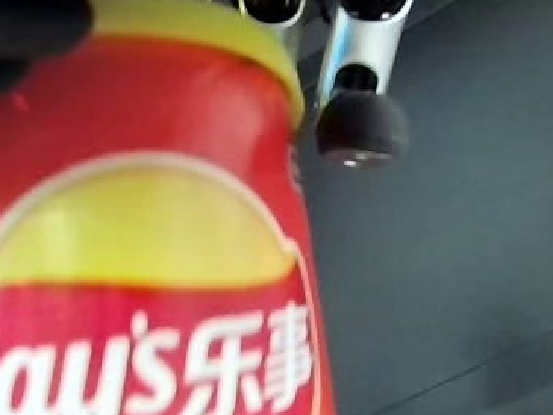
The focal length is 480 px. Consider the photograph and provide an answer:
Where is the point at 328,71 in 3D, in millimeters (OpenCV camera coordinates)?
(12, -33, 118)

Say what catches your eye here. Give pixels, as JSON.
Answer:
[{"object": "red can", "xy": [109, 350]}]

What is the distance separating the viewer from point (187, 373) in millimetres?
63

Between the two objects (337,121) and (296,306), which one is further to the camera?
(337,121)

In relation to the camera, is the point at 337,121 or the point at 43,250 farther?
the point at 337,121

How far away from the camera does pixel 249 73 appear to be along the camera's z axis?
0.242 ft

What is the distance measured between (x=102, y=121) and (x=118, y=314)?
2.6 centimetres

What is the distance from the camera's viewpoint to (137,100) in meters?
0.064

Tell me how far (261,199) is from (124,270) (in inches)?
0.92

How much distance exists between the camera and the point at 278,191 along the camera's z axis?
0.253 feet

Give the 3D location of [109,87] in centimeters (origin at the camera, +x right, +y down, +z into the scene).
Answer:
(-2.3, -1.6, 6.3)

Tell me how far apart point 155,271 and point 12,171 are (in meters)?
0.023

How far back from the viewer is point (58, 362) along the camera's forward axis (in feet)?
0.191

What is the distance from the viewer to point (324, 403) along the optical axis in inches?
3.11

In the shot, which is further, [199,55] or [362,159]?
[362,159]

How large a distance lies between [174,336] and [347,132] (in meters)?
0.059

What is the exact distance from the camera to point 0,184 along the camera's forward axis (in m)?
0.060

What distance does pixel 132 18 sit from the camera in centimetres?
6.5
